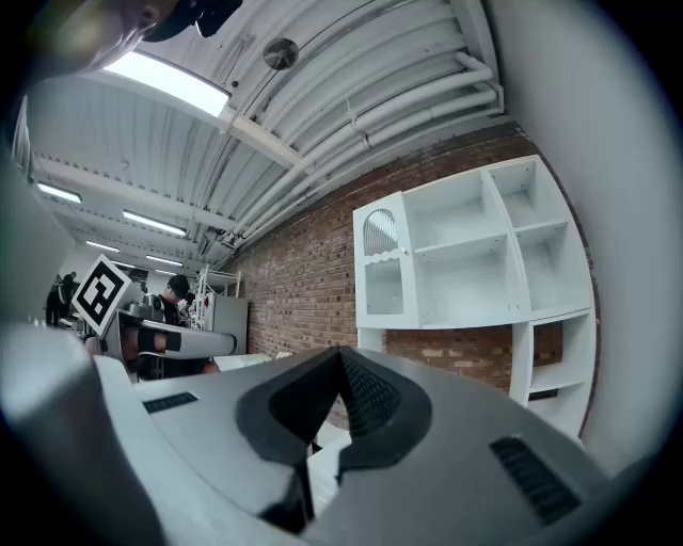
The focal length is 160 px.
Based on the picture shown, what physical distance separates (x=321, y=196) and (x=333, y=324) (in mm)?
1310

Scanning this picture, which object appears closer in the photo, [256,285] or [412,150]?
[412,150]

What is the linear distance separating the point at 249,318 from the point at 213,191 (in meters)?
1.959

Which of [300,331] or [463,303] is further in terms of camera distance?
[300,331]

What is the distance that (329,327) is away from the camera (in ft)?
4.053

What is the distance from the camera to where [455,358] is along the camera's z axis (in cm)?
68.5

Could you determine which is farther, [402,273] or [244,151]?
[244,151]

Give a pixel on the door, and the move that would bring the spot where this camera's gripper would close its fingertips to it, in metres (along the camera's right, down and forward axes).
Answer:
[384,268], offset (0.200, -0.063, 0.614)

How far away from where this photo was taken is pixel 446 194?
68.3 cm

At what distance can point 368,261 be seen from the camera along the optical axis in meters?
0.772

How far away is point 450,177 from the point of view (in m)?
0.584

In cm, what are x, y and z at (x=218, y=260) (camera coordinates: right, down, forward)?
(-332.4, -25.7, 369.7)

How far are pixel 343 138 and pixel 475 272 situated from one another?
1190mm

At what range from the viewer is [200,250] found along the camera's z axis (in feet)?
10.142

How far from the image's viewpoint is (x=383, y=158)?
3.870 ft

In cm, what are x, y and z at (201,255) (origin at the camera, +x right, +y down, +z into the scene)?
(-360.9, -38.2, 334.3)

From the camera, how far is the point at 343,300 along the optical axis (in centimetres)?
120.7

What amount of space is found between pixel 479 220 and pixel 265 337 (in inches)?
90.60
